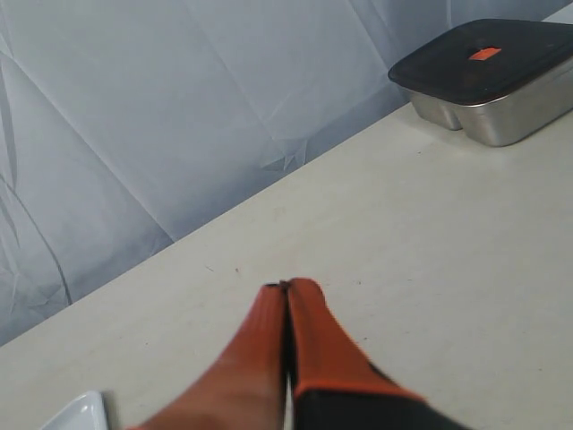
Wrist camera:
(1) distance camera point 118,97
Solution: 680 mm
(2) Which has the lower depth value, point 216,319 or point 315,123?
Solution: point 216,319
(3) By how much does the camera's distance to point 77,28 exceed its distance to point 380,225?
Solution: 129 mm
(4) How far would I have to move to get from point 126,238 to point 380,225 in a straight line?
Solution: 491 mm
(5) i need the depth for point 540,412
Solution: 272 mm
